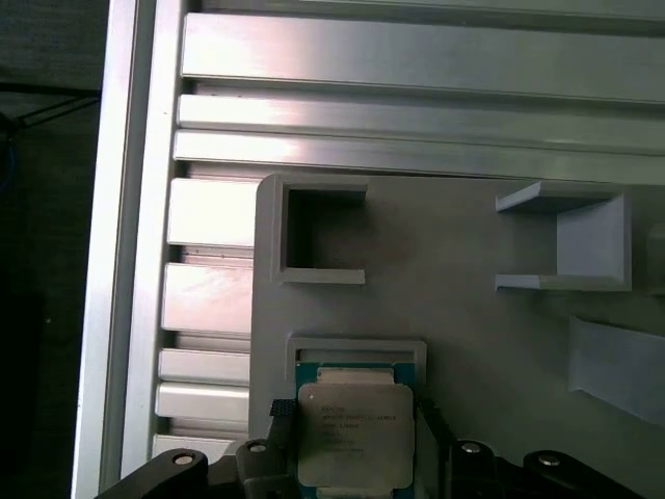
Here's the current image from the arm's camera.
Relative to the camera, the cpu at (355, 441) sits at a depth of 0.148m.
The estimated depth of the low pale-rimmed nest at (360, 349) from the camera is 0.166m.
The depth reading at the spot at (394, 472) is 0.149m.
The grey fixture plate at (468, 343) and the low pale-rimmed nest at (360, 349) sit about 0.051m from each other.
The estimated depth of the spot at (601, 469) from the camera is 0.179m.
